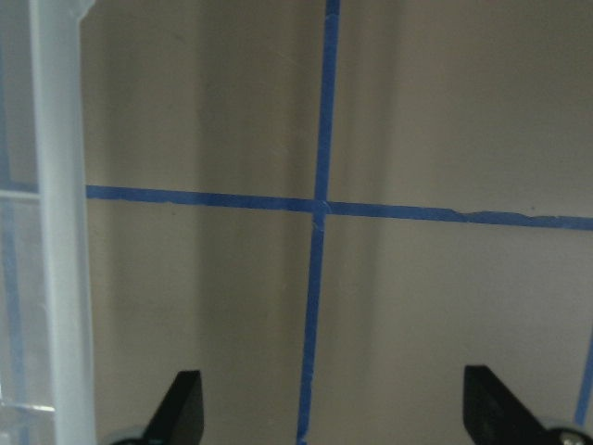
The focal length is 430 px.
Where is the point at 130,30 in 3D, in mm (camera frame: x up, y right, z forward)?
(136, -119, 304)

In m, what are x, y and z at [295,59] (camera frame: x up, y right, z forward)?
(0.117, -0.002, 0.309)

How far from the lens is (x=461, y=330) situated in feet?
1.151

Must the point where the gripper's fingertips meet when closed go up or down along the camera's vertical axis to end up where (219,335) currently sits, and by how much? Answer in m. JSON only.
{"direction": "down", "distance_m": 0.034}

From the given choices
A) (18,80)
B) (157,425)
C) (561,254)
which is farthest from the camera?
(561,254)

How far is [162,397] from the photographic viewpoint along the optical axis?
1.185 feet

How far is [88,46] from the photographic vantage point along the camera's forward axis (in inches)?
12.04

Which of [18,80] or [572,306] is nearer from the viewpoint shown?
[18,80]

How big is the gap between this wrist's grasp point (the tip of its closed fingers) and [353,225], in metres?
0.184

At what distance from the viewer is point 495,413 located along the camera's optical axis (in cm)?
12.2

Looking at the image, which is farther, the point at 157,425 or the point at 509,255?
the point at 509,255

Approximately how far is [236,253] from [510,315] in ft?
0.741

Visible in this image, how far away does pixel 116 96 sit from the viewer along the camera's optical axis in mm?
313

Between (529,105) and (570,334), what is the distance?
0.189 metres

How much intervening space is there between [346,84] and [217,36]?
98 millimetres

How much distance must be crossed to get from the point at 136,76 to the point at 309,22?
5.09 inches

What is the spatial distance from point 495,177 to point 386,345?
15.7cm

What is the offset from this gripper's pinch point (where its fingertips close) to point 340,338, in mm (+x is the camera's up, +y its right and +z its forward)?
(-37, 23, 192)

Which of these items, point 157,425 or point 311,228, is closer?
point 157,425

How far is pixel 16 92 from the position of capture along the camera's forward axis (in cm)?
31.1

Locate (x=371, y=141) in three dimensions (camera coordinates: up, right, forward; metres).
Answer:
(0.060, 0.054, 0.321)

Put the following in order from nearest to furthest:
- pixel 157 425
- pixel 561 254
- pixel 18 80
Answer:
1. pixel 157 425
2. pixel 18 80
3. pixel 561 254

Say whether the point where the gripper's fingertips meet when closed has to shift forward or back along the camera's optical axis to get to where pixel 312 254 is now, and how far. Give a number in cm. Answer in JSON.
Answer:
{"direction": "forward", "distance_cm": 17.8}

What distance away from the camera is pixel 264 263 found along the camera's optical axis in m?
0.339

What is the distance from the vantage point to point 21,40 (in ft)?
0.998

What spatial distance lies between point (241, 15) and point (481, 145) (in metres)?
0.198

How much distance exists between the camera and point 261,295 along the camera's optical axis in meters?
0.344
